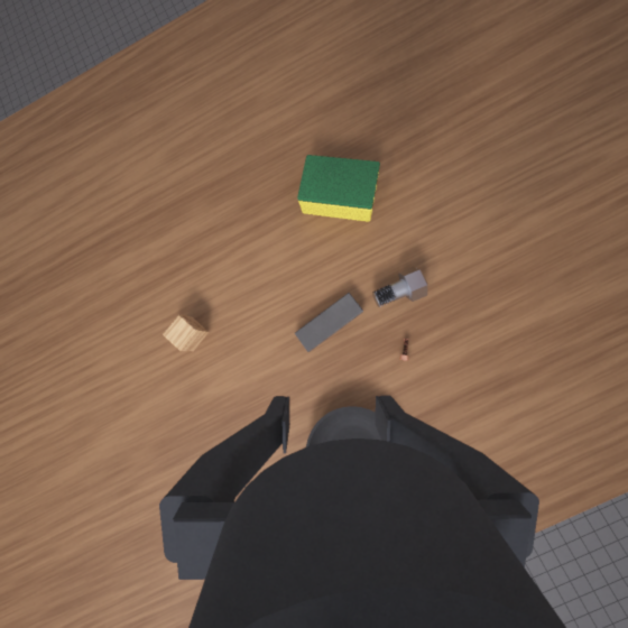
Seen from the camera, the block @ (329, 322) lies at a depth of 32.7 centimeters.
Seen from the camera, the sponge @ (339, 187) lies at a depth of 32.4 centimeters.
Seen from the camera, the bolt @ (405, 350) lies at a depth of 32.0 centimeters.
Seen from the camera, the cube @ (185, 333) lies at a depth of 33.1 centimeters.
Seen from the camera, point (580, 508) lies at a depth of 28.6 centimeters.
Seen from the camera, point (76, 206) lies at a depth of 40.9 centimeters.
